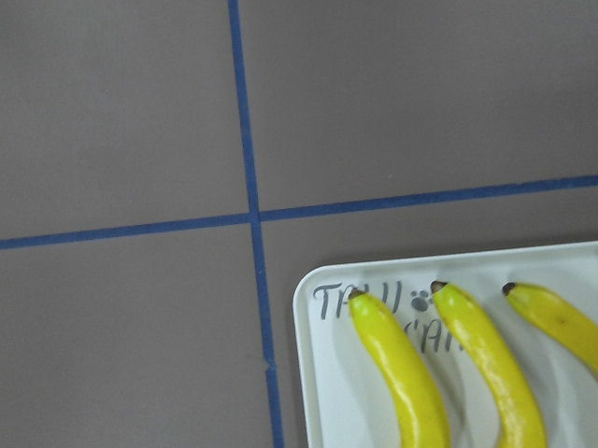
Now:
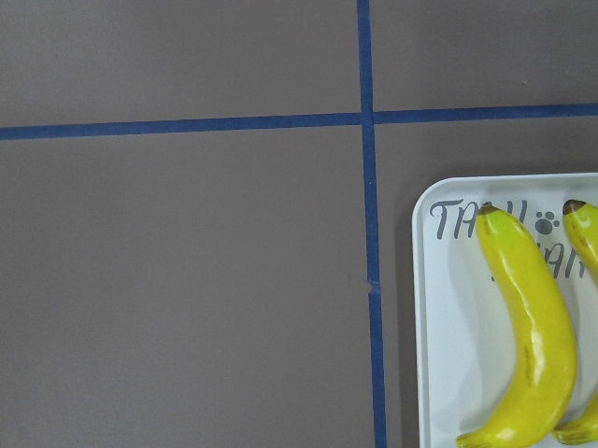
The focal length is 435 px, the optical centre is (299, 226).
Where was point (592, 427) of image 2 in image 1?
out of view
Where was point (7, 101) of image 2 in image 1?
out of view
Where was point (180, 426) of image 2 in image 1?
out of view
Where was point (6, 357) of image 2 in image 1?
out of view
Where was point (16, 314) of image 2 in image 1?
out of view
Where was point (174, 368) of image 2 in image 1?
out of view
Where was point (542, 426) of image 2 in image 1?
out of view
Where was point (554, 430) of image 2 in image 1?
out of view
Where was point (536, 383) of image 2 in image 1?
out of view
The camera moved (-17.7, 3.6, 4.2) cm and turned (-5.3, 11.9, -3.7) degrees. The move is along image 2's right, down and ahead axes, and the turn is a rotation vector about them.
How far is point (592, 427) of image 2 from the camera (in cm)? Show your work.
In image 1: out of view, so can't triangulate
Depth ≈ 33.9 cm
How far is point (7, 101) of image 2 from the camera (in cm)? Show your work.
In image 1: out of view, so can't triangulate
Depth ≈ 34.8 cm
